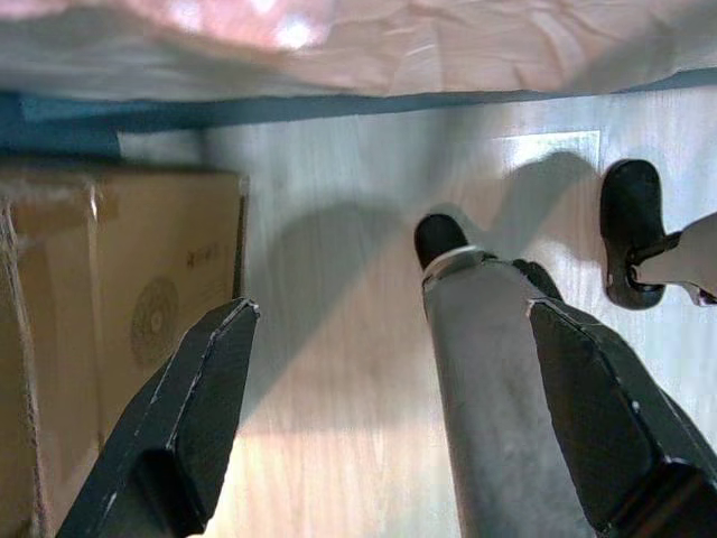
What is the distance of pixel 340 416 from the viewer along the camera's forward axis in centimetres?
67.2

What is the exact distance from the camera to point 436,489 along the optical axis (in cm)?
67.8

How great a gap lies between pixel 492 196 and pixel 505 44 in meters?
0.325

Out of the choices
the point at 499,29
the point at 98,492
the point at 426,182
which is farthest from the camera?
the point at 426,182

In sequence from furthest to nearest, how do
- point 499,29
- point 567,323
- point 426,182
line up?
point 426,182 > point 499,29 > point 567,323

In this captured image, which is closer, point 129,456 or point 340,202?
point 129,456

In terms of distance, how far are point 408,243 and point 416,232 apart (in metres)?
0.019

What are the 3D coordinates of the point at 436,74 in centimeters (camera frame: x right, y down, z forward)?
(5.3, -14.0, 32.5)

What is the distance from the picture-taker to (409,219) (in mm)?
606

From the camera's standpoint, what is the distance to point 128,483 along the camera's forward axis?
6.3cm

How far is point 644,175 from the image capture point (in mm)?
557

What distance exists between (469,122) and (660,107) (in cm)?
23.3

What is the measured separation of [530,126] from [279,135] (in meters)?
0.324

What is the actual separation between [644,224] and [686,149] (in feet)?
0.363

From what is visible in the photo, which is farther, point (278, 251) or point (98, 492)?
point (278, 251)

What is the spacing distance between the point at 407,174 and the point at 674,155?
1.095 feet

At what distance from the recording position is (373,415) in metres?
0.668

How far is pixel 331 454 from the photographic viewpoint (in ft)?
2.260

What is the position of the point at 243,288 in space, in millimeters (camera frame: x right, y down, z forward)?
(-168, 27, 645)

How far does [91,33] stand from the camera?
0.789ft

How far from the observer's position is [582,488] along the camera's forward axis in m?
0.086

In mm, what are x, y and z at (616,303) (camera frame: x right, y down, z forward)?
(334, 44, 595)
